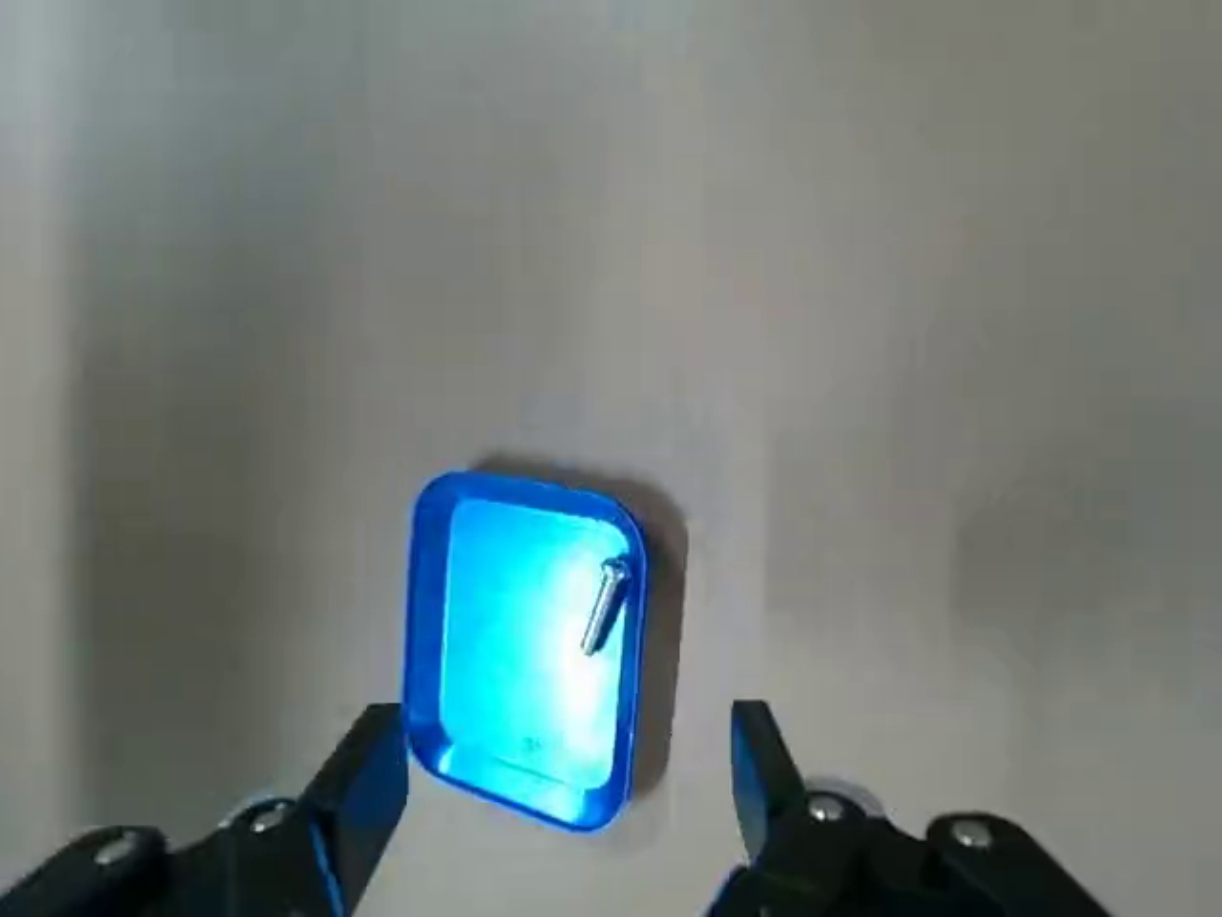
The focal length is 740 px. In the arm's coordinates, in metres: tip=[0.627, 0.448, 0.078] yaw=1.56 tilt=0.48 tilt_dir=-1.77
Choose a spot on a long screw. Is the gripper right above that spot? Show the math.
Long screw: pixel (606, 606)
Spot straight below the gripper: (701, 634)
Error right in the image ≈ -0.026 m
Error up in the image ≈ 0.009 m
Image right, in the arm's axes = (cos(yaw), sin(yaw)) = (cos(1.56), sin(1.56)) = (0.011, 1.000)
Image up, in the arm's axes = (-sin(yaw), cos(yaw)) = (-1.000, 0.011)
Move = error right · image right + error up · image up = -0.026 · (0.011, 1.000) + 0.009 · (-1.000, 0.011) = (-0.009, -0.026) m
Target = tip + move = (0.627, 0.448) + (-0.009, -0.026) = (0.618, 0.422) m
Distance to move = √((-0.009)² + (-0.026)²) = 0.028 m
Lined up (within 0.02 m)? 0.028 ≥ 0.02, so no
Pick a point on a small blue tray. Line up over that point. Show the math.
Small blue tray: pixel (501, 650)
Spot straight below the gripper: (701, 634)
Error right in the image ≈ -0.069 m
Error up in the image ≈ -0.012 m
Image right, in the arm's axes = (cos(yaw), sin(yaw)) = (cos(1.56), sin(1.56)) = (0.011, 1.000)
Image up, in the arm's axes = (-sin(yaw), cos(yaw)) = (-1.000, 0.011)
Move = error right · image right + error up · image up = -0.069 · (0.011, 1.000) + (-0.012) · (-1.000, 0.011) = (0.011, -0.069) m
Target = tip + move = (0.627, 0.448) + (0.011, -0.069) = (0.638, 0.379) m
Distance to move = √(0.011² + (-0.069)²) = 0.070 m
Lined up before the move (within 0.02 m)? 0.070 ≥ 0.02, so no
